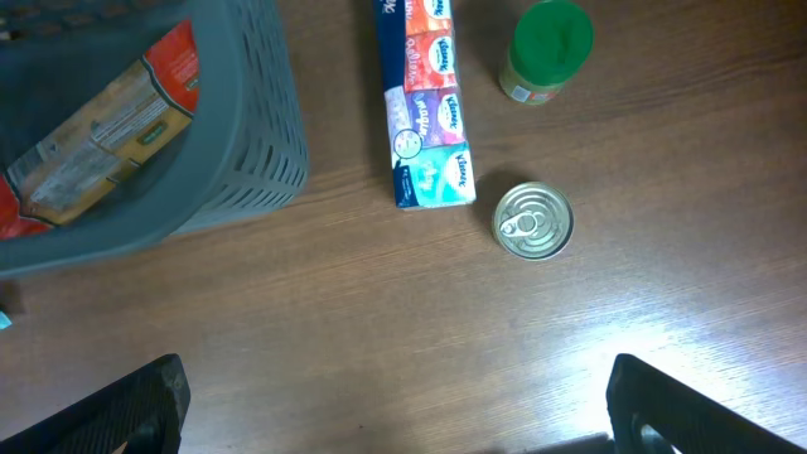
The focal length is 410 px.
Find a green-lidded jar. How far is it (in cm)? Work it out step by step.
Position in the image: (552, 39)
Opposite edges: (514, 36), (578, 68)
Span in pixels = √((578 − 514)² + (68 − 36)²) = 72 px
Actual span ≈ 6.1 cm
Depth = focal length × actual span / span in pixels = 410 × 6.1 / 72 = 34.7 cm
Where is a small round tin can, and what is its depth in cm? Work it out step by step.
Position in the image: (534, 218)
Opposite edges: (498, 203), (569, 239)
Span in pixels = √((569 − 498)² + (239 − 203)²) = 80 px
Actual span ≈ 7.5 cm
Depth = focal length × actual span / span in pixels = 410 × 7.5 / 80 = 38.4 cm
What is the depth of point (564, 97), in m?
0.43
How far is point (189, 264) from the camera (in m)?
0.45
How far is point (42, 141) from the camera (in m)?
0.40
